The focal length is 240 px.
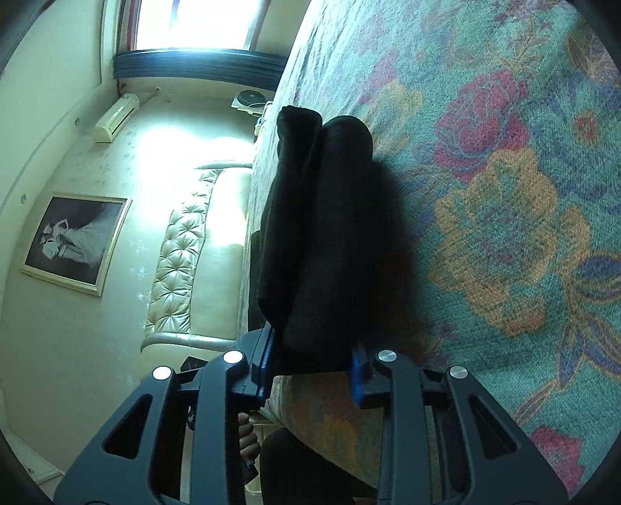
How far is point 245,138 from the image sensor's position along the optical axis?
7.398 feet

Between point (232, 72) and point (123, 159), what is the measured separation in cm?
164.2

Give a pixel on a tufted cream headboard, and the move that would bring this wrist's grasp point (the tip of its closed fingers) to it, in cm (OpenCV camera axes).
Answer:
(193,253), offset (-71.0, -2.5, 119.0)

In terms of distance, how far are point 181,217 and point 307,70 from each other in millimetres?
1311

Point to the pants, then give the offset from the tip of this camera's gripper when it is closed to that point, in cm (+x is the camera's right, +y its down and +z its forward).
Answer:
[326, 232], offset (0.6, -4.5, -1.3)

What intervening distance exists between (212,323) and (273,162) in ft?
2.779

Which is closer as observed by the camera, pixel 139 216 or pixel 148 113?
pixel 139 216

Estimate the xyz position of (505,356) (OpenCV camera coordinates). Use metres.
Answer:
(0.075, 0.041, 0.064)

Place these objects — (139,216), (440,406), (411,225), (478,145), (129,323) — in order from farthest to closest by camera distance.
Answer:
(139,216) > (129,323) > (411,225) > (478,145) > (440,406)

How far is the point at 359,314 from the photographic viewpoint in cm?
10.9

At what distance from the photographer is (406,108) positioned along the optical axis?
5.50 inches

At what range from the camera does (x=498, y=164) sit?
0.248 ft

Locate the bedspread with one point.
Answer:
[504,194]

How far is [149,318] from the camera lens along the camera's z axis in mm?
1121

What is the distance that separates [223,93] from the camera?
2.525 metres

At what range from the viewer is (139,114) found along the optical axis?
2.065 m

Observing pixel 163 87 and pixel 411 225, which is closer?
pixel 411 225

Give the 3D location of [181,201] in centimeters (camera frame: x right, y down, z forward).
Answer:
(-93.2, -35.8, 150.9)

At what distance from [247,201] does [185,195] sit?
1.627ft

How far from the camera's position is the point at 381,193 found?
0.165 meters
